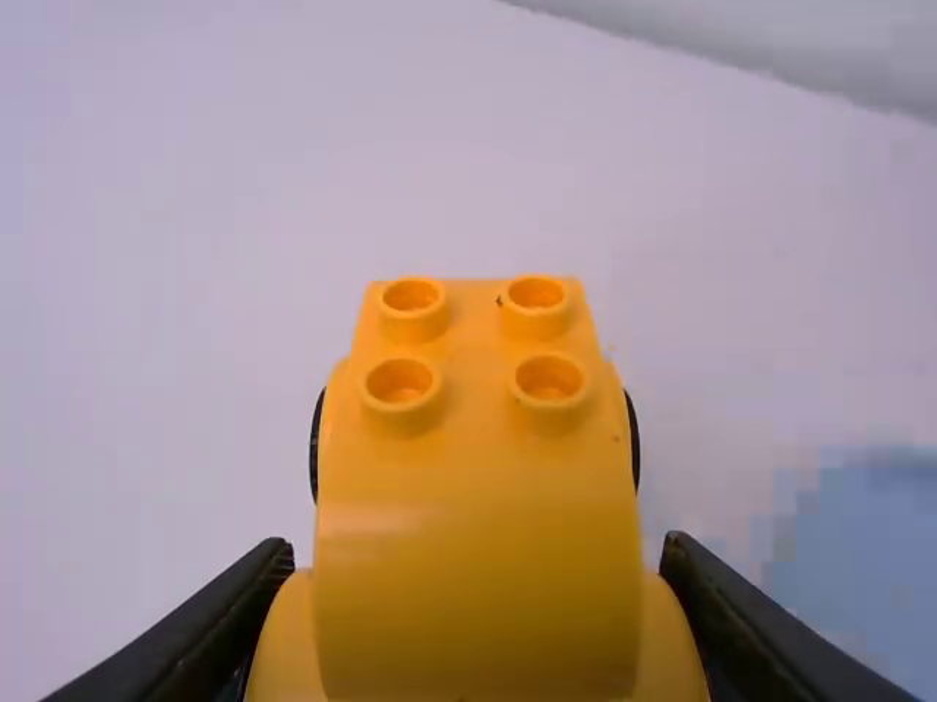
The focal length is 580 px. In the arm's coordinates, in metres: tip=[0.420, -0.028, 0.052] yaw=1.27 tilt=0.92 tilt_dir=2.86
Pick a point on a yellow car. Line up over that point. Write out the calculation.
Yellow car: pixel (476, 512)
Spot straight below the gripper: (474, 568)
Error right in the picture: about 0.002 m
Error up in the picture: about 0.002 m
Picture right, in the arm's axes = (cos(yaw), sin(yaw)) = (cos(1.27), sin(1.27)) = (0.296, 0.955)
Picture up, in the arm's axes = (-sin(yaw), cos(yaw)) = (-0.955, 0.296)
Move = error right * picture right + error up * picture up = 0.002 * (0.296, 0.955) + 0.002 * (-0.955, 0.296) = (-0.001, 0.003) m
Target = tip + move = (0.420, -0.028) + (-0.001, 0.003) = (0.419, -0.025) m
Length of the move = sqrt((-0.001)^2 + 0.003^2) = 0.003 m
Lined up before moving (within 0.02 m)? 0.003 < 0.02, so yes
